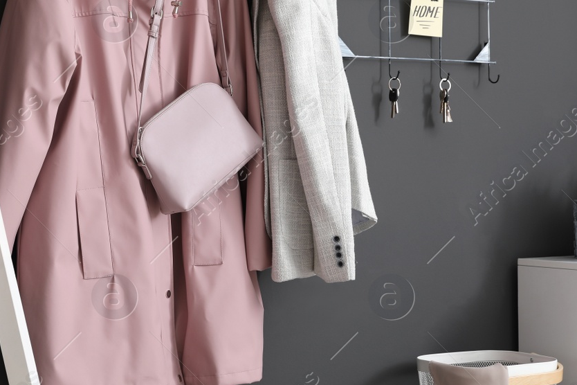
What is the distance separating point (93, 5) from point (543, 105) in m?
1.30

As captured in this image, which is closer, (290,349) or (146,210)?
(146,210)

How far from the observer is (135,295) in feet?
5.77

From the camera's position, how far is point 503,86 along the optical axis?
2369 mm

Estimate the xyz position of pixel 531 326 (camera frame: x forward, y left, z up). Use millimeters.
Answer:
(2349, -637, -350)

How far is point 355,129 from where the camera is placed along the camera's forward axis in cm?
200

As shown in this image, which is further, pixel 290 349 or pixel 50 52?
pixel 290 349

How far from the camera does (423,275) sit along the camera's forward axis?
228 cm

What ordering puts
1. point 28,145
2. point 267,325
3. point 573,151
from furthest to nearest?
point 573,151
point 267,325
point 28,145

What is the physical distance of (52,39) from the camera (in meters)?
1.65

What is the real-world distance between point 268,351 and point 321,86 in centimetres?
64

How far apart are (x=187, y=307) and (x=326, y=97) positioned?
54 centimetres

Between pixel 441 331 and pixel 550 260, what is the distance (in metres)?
0.33

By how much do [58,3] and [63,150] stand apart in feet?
0.94

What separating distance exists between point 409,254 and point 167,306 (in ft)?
2.34

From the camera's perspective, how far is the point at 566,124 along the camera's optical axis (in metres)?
2.47

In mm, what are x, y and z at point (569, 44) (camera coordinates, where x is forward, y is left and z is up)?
(2471, -782, 413)

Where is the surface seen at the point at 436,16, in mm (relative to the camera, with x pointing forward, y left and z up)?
(2252, -380, 450)

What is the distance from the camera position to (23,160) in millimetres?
1635

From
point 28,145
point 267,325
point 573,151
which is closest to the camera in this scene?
point 28,145

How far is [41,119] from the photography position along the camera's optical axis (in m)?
1.65

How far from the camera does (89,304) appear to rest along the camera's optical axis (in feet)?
5.64

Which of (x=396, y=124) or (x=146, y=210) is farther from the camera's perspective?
(x=396, y=124)
